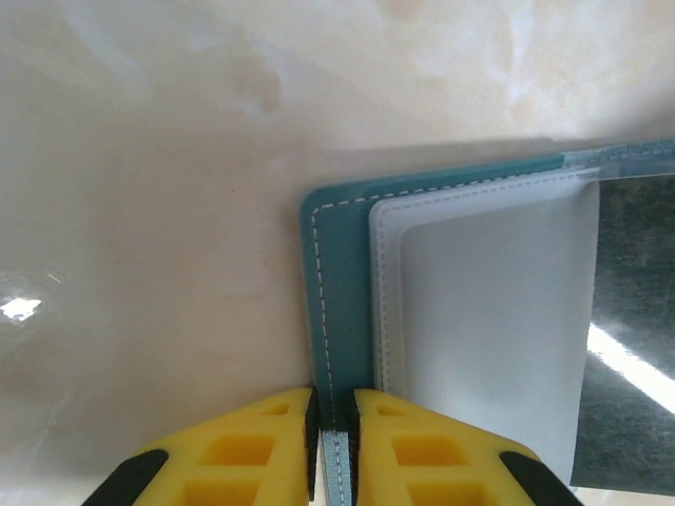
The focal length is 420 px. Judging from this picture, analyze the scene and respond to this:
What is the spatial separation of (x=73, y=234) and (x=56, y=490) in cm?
5.4

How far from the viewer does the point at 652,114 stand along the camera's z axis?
9.6 centimetres

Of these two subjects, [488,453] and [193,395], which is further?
[193,395]

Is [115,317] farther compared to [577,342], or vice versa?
[577,342]

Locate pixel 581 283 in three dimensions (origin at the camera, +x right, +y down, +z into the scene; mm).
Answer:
(61, 6, 101)

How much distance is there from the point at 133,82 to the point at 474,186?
6.5 centimetres

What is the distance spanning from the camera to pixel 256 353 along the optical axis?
8.6cm

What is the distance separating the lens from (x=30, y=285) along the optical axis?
2.75 inches

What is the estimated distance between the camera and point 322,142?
0.251ft

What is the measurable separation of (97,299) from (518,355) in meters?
0.093

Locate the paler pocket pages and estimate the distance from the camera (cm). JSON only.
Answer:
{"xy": [475, 316], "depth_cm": 9.4}

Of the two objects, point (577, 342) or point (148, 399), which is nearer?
point (148, 399)

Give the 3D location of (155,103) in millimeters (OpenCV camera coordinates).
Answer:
(-28, -25, 67)

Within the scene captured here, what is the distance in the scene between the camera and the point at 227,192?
7.4cm

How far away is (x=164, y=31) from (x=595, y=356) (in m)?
0.121

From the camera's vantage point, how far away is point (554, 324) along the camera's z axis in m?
0.102

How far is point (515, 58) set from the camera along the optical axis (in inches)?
3.23

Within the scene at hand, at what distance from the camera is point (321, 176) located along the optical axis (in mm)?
78
